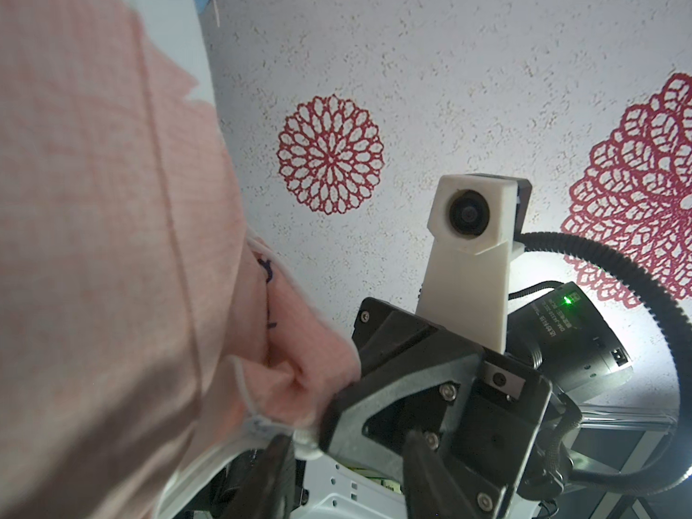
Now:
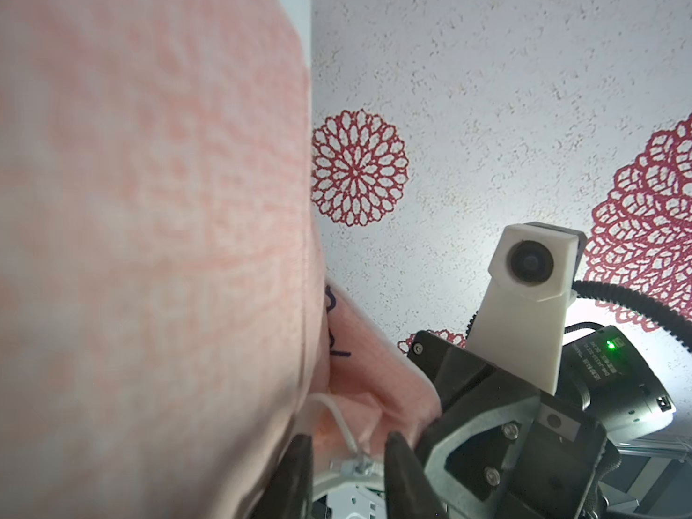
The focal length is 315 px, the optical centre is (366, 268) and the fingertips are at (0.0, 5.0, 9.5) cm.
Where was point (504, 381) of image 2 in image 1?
[443, 341]
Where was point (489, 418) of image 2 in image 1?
[418, 379]
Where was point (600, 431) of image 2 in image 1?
[544, 386]
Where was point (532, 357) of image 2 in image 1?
[477, 315]
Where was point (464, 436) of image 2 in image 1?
[387, 399]
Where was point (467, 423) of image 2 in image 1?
[389, 385]
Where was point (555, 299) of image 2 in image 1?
[493, 250]
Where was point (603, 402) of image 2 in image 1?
[559, 359]
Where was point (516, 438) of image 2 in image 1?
[455, 399]
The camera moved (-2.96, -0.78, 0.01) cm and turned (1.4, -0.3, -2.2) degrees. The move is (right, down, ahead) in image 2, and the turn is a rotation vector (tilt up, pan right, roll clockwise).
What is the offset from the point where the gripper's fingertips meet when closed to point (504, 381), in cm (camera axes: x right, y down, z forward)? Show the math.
Same point in image 1: (443, 341)
Lens distortion: small
With the camera's turn undone = (443, 341) rotated by (-1.4, 0.3, 2.2) degrees = (442, 352)
Parallax in x = 442 - 504 = -62 px
Pixels from centre = 442 - 366 = 76 px
Depth = (focal length × move right - pixels from centre × move ahead) / parallax = (315 × (-2.96) - 76 × 0.01) / (-62) = (-932.4 - 0.76) / (-62) = -933.16 / (-62) = 15.1 cm
Right of the camera ≈ 6.6 cm
Down from the camera ≈ 5.1 cm
From the fingertips = (right, down, depth) - fingertips = (6.6, 5.1, 15.1) - (0.0, 5.0, 9.5) = (6.6, 0.1, 5.6) cm
Between the fingers? no
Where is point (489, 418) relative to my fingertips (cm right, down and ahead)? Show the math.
Same point in image 1: (418, 379)
Lens distortion: small
With the camera's turn undone = (418, 379) rotated by (-1.4, 0.3, 2.2) degrees = (416, 390)
Parallax in x = 416 - 489 = -73 px
Pixels from centre = 416 - 366 = 50 px
Depth = (focal length × move right - pixels from centre × move ahead) / parallax = (315 × (-2.96) - 50 × 0.01) / (-73) = (-932.4 - 0.5) / (-73) = -932.9 / (-73) = 12.8 cm
Right of the camera ≈ 5.0 cm
Down from the camera ≈ 5.8 cm
From the fingertips = (right, down, depth) - fingertips = (5.0, 5.8, 12.8) - (0.0, 5.0, 9.5) = (5.0, 0.8, 3.3) cm
Between the fingers? no
